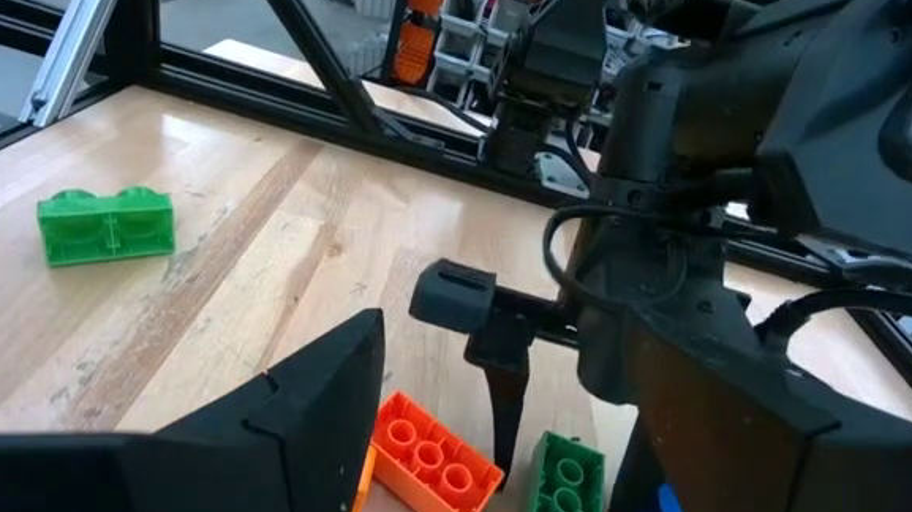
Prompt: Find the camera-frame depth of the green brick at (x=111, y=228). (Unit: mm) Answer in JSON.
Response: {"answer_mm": 285}

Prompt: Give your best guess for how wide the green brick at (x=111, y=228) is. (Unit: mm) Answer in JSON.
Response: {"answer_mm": 36}

